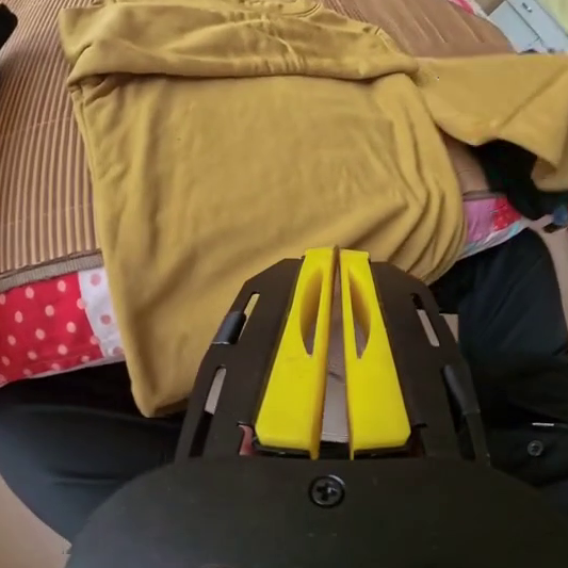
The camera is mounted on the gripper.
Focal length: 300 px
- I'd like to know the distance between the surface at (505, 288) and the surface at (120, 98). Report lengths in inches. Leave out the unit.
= 35.0
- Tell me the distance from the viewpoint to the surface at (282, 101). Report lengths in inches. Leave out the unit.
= 16.7
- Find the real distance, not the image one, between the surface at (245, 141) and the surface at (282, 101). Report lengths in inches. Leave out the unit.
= 4.3
